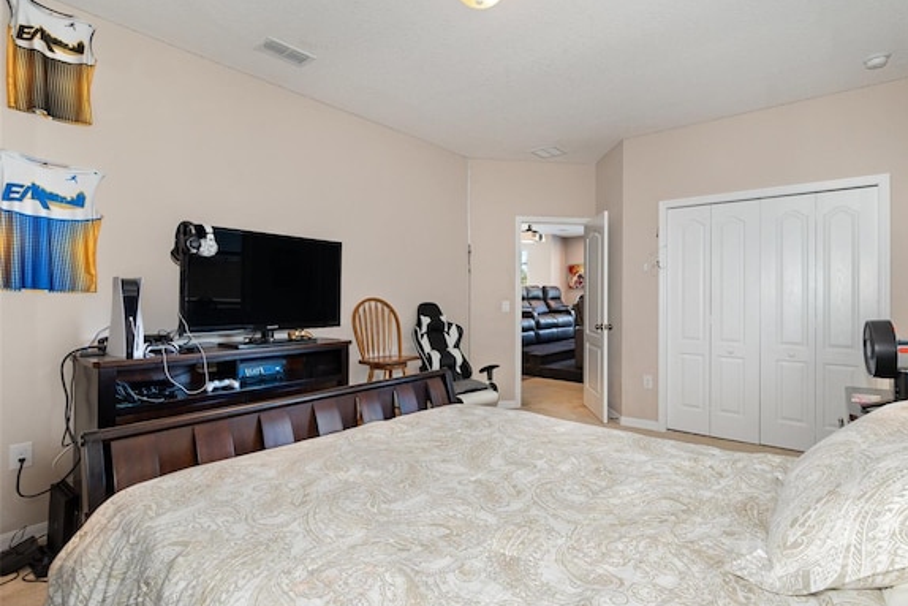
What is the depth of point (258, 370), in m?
2.90
